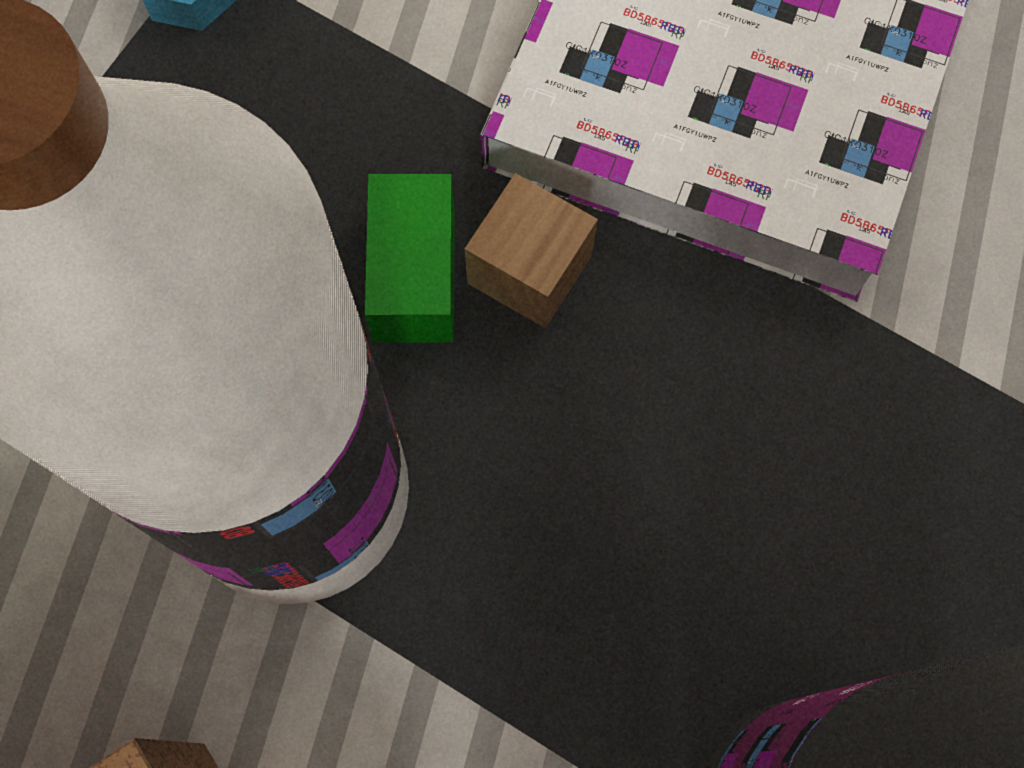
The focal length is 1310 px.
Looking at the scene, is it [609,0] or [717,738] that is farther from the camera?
[609,0]

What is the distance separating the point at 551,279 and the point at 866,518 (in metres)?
0.151

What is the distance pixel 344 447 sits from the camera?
34.8 centimetres

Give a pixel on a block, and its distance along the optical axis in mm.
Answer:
(530, 250), 491 mm

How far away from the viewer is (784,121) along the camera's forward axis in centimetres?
51.2

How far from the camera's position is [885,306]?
0.524 meters

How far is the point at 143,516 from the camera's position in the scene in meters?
0.323

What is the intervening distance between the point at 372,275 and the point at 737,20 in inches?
7.10

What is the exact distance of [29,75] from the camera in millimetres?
204

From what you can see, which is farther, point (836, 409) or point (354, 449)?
point (836, 409)

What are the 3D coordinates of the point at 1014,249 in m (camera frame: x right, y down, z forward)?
(0.204, -0.055, 0.531)

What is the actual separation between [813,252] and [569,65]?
121 mm

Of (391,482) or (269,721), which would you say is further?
(269,721)

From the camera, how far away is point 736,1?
52.7cm

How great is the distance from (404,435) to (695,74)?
0.183 meters

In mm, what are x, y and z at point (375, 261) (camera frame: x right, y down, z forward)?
(-51, -46, 493)

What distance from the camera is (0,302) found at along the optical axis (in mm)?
237

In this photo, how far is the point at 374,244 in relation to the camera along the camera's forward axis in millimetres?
495
